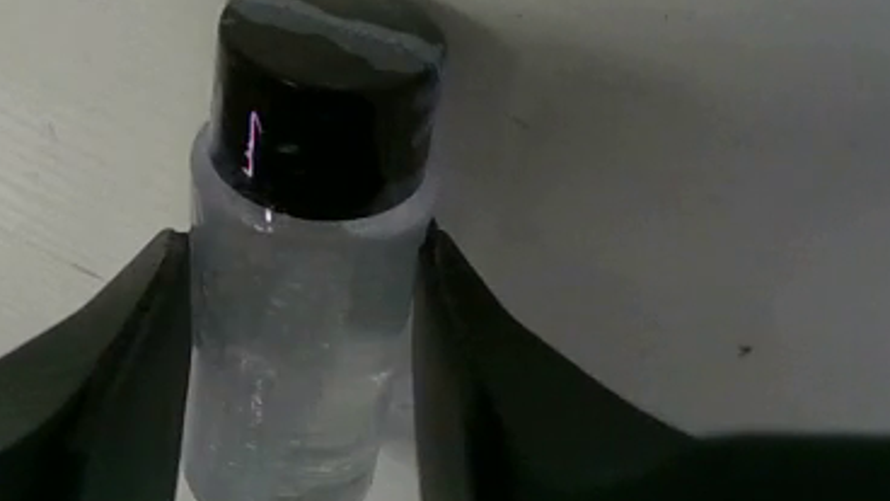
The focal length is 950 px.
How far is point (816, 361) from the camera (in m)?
0.14
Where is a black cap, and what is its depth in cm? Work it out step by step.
Pixel: (330, 64)
Edge pixels: (216, 88), (433, 105)
Apparent size = √((433 − 216)² + (105 − 88)²) = 218 px
Real size ≈ 2.8 cm
Depth = focal length × real size / apparent size = 950 × 2.8 / 218 = 12.2 cm
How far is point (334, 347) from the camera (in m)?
0.14
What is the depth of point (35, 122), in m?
0.17
